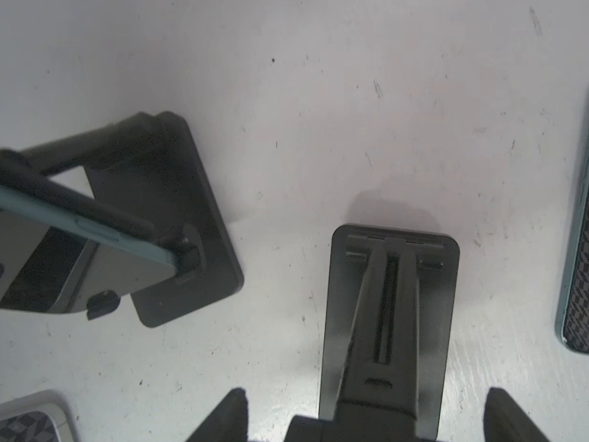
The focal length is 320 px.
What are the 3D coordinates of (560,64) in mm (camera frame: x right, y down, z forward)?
(156, -88, 162)

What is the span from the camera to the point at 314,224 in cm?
20.3

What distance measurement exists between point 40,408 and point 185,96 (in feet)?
0.723

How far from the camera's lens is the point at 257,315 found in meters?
0.213

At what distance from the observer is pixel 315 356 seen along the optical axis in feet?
0.663

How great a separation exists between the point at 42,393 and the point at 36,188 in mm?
204

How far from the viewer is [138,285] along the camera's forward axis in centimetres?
19.1

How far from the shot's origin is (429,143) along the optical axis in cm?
18.3

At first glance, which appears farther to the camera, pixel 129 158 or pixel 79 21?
pixel 79 21

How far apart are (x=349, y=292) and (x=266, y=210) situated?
0.074 meters

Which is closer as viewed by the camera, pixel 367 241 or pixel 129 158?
pixel 367 241

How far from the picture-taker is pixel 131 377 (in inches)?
9.39

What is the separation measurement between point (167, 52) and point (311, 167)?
12.0cm

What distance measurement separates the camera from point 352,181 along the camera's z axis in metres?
0.196

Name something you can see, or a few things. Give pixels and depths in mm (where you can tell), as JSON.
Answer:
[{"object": "empty stand", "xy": [386, 305]}, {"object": "table", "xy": [365, 77], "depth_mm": 195}]

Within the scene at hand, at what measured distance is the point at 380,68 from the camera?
192 millimetres

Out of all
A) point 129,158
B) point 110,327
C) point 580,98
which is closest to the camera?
point 580,98

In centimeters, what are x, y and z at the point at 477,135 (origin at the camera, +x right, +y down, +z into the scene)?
(11.1, -4.9, 17.5)
